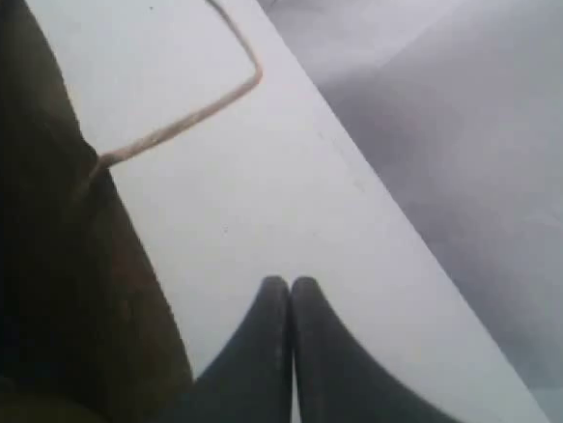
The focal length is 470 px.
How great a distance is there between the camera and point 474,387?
56.3 cm

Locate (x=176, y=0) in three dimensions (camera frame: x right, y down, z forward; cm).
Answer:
(-11.2, -22.4, 49.8)

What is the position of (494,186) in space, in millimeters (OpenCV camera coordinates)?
(252, -29, 566)

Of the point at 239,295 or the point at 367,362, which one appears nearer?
the point at 367,362

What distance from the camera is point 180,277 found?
41.5 cm

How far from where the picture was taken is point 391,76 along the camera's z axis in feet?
1.890

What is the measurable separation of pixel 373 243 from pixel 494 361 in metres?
0.218

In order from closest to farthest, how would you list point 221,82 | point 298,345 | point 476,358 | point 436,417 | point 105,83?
point 436,417, point 298,345, point 105,83, point 221,82, point 476,358

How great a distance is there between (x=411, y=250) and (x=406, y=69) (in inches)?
8.53

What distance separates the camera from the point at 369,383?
0.073m

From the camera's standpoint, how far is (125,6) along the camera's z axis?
0.462m

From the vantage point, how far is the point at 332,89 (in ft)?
2.112

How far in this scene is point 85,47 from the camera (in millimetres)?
427

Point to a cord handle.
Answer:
[181, 121]

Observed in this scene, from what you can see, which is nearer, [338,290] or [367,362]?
[367,362]

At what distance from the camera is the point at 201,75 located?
48.7 centimetres

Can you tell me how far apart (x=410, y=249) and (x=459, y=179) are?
108 mm

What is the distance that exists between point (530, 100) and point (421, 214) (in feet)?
0.711
